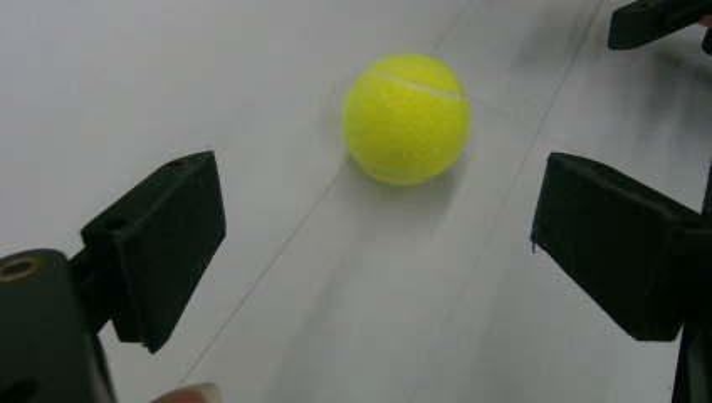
object width the tennis ball: 6.0 centimetres
the tennis ball camera depth: 16.4 centimetres
